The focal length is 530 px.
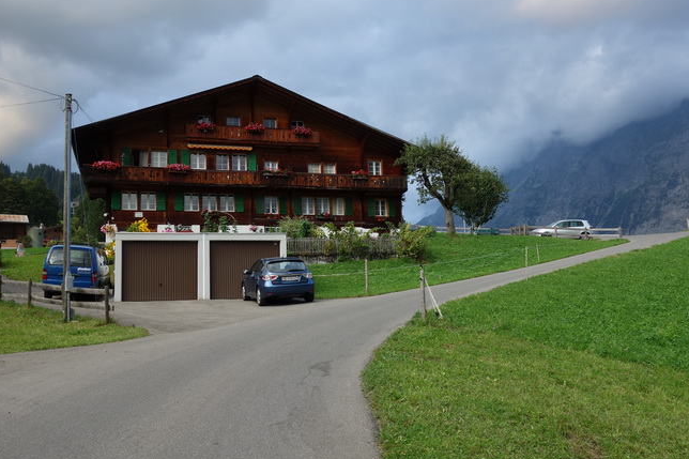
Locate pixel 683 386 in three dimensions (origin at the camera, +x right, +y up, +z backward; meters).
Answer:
(4.75, -2.20, -7.16)

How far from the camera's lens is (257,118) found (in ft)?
130

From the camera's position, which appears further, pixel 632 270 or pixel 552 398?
pixel 632 270

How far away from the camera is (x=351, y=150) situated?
4106 centimetres

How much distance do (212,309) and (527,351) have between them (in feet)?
40.8

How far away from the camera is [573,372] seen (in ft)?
24.8

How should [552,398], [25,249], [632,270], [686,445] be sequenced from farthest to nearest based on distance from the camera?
[25,249], [632,270], [552,398], [686,445]

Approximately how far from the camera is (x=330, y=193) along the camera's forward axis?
3960 cm

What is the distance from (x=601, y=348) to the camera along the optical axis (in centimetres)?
913

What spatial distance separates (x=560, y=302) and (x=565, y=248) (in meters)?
20.8

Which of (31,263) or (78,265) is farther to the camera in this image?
(31,263)

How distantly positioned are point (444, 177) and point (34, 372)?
3382 cm

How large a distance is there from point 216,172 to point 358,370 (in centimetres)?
3052

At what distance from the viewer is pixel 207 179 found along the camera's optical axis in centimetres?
3646

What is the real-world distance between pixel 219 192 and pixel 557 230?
93.0 ft

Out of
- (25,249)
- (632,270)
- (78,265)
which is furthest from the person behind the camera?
(25,249)

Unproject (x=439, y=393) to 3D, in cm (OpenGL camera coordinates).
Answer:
(115, -199, -634)

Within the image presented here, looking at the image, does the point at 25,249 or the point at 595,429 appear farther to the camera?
the point at 25,249

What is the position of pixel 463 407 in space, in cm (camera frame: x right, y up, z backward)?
(133, -198, -580)

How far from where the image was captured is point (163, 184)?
119 ft

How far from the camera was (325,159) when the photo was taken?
133 ft

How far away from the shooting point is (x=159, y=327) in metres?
14.6

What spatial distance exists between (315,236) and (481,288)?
13.3m
